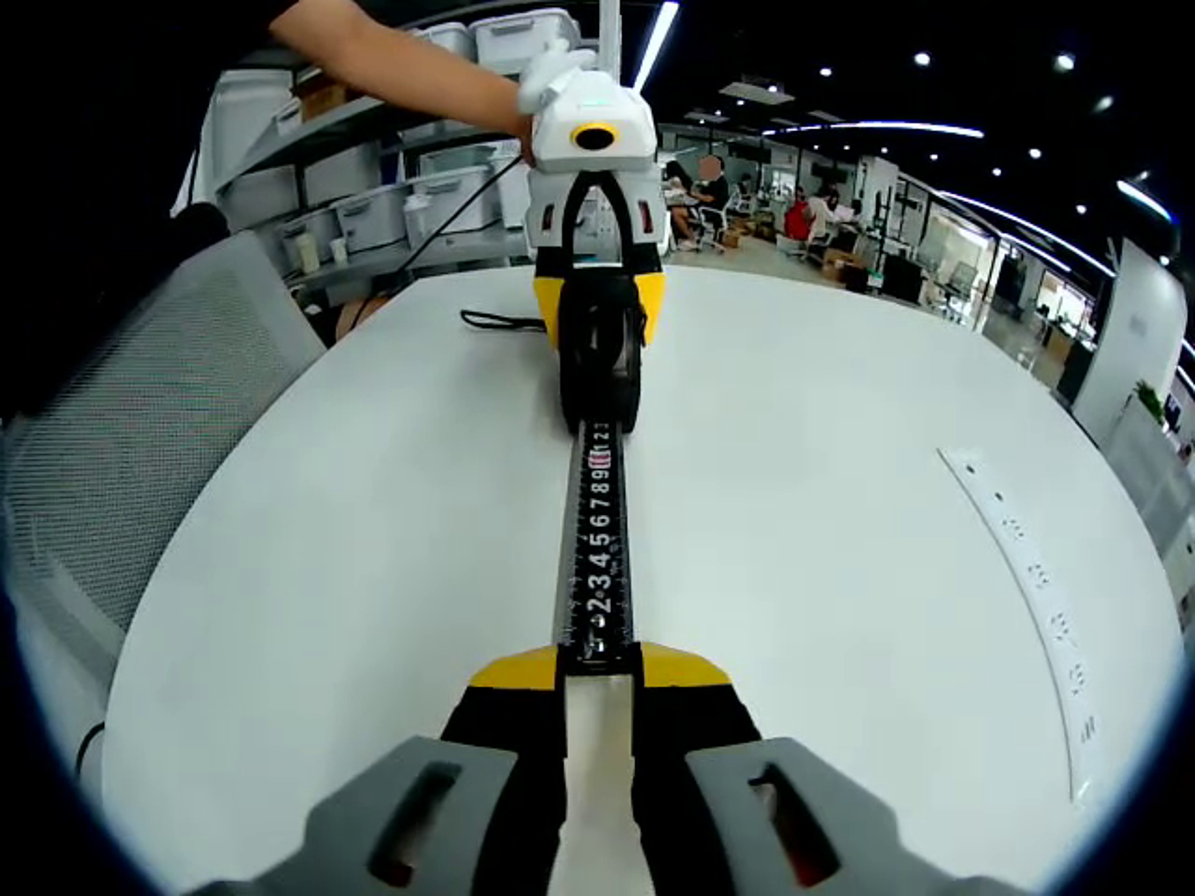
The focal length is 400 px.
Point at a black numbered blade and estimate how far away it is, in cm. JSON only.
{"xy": [600, 633], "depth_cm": 12.6}
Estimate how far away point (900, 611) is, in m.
0.14
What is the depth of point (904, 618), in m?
0.13
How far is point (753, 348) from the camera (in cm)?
33.1
